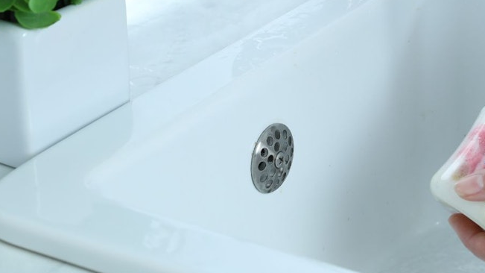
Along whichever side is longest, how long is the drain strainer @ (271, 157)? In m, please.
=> 0.05 m
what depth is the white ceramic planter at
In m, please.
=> 1.16 m
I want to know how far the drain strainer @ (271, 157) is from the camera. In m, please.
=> 1.33 m
